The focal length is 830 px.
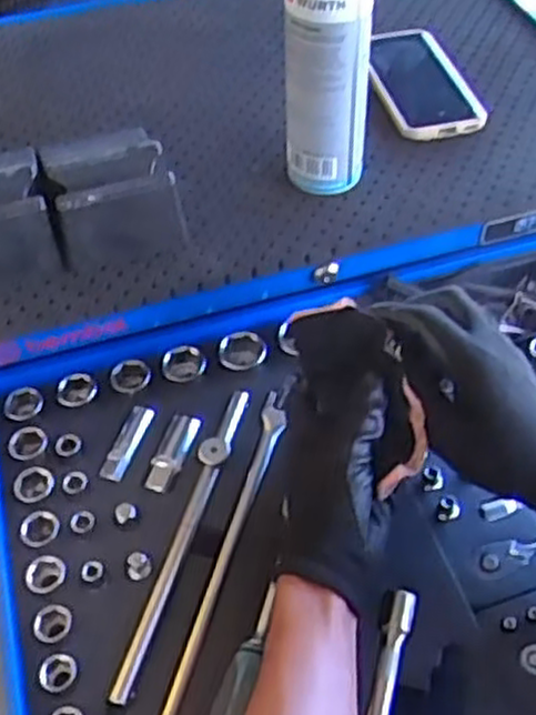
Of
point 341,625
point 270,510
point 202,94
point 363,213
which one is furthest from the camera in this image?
point 202,94

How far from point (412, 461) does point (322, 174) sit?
26.2cm

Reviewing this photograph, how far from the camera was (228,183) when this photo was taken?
715 millimetres

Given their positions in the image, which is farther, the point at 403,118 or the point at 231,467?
the point at 403,118

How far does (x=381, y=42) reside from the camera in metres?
0.815

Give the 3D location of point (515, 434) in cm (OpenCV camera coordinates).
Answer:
(15.5, 4.8, 52.8)

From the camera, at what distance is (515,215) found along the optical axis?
27.19 inches

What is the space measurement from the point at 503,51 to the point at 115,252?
1.532ft

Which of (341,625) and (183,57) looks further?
(183,57)

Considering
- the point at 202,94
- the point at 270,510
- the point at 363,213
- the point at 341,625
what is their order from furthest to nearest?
1. the point at 202,94
2. the point at 363,213
3. the point at 270,510
4. the point at 341,625

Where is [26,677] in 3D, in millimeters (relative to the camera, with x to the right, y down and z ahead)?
(-151, 199, 533)

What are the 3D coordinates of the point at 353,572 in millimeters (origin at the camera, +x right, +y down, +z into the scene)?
(53, 134, 532)

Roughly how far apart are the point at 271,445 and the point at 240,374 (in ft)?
0.230

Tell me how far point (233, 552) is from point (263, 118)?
408 mm

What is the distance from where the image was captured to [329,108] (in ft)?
2.070

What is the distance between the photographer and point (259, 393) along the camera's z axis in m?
0.672

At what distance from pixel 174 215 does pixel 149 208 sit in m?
0.023

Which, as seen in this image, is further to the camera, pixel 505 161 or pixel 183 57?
pixel 183 57

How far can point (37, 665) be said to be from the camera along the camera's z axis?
1.765 ft

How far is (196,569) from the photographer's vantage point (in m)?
0.582

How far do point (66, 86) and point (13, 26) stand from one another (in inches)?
5.31

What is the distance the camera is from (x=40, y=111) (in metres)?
0.774

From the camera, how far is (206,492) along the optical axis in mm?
615
